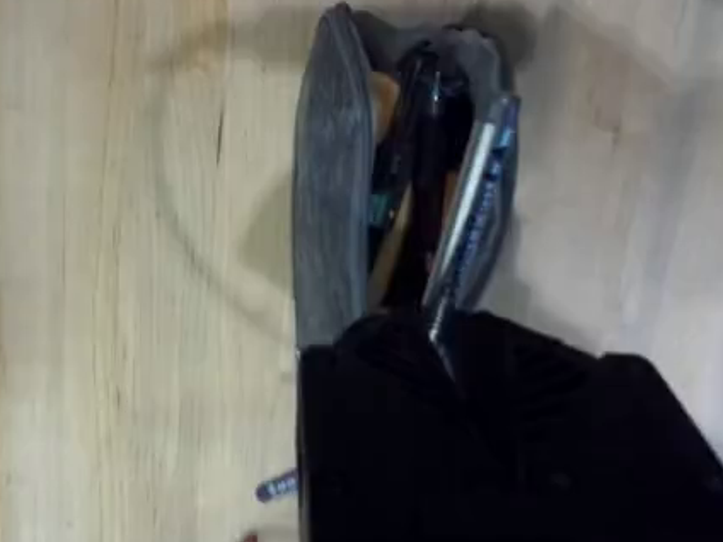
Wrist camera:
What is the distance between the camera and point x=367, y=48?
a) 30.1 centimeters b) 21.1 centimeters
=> a)
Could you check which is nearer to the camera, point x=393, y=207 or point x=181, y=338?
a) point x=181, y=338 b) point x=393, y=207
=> b)
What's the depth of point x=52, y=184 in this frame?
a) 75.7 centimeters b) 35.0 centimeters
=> b)
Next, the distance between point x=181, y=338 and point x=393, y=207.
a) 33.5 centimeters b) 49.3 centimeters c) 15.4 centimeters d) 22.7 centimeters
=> c)
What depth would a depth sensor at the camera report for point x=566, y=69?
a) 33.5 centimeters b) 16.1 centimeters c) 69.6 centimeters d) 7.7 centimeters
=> a)
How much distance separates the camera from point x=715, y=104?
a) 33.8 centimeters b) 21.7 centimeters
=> a)
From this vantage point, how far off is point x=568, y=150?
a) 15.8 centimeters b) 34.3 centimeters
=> b)
